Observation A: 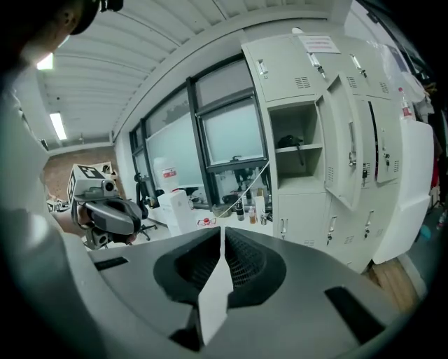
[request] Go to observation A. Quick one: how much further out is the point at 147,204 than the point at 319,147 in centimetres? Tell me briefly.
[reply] 205 cm, approximately.
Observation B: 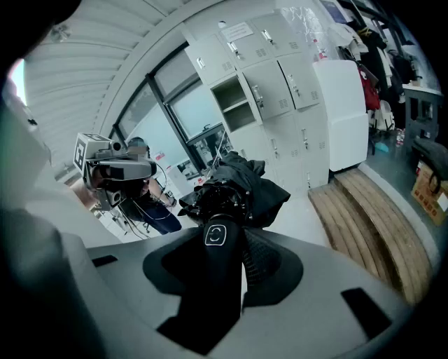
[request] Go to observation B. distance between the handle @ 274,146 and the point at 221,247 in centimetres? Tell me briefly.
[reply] The distance is about 98 cm.
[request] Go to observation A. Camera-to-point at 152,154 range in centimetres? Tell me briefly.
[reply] About 236 cm.
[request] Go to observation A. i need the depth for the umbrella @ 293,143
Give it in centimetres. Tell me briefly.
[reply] It's about 49 cm away.
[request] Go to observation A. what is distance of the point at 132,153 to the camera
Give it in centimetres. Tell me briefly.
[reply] Roughly 283 cm.
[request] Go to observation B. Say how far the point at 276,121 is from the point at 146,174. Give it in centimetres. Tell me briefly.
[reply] Just about 95 cm.
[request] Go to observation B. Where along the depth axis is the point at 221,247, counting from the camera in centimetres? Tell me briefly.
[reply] 9 cm from the camera.
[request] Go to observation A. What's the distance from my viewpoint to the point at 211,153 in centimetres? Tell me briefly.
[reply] The point at 211,153 sits about 155 cm away.
